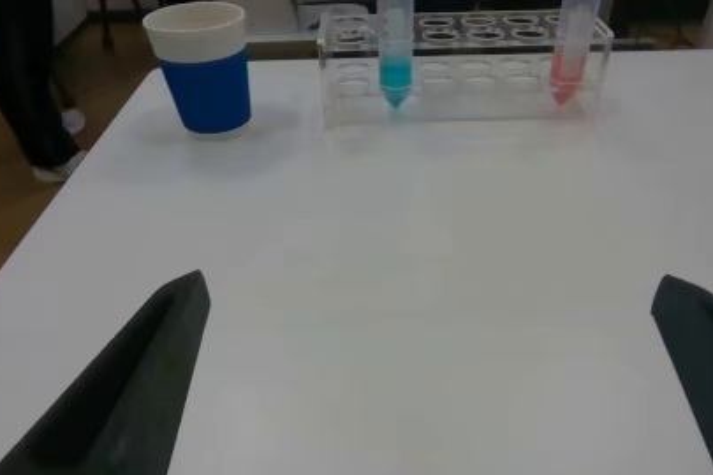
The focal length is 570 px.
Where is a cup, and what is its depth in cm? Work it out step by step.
Pixel: (206, 102)
Endpoints: (162, 71), (246, 65)
Apparent size = sqrt((246 - 162)^2 + (71 - 65)^2) = 84 px
Real size: about 6.5 cm
Distance = focal length * real size / apparent size = 570 * 6.5 / 84 = 44.1 cm
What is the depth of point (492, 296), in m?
0.335
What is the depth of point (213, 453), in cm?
26.1
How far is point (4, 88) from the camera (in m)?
1.661
